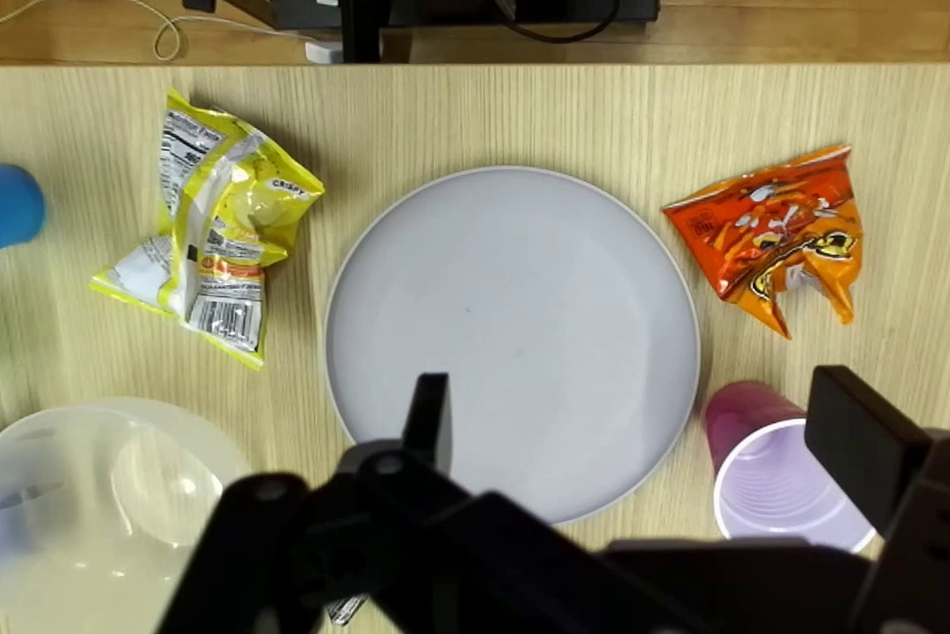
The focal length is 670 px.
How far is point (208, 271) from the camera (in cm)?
44.0
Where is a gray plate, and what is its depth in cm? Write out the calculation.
Location: (508, 320)
Endpoints: (345, 258), (691, 406)
Apparent size = √((691 - 345)² + (406 - 258)²) = 376 px
Physical size ≈ 26.3 cm
Depth = focal length × physical size / apparent size = 670 × 26.3 / 376 = 46.9 cm
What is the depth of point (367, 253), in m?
0.463
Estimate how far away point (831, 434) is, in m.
0.148
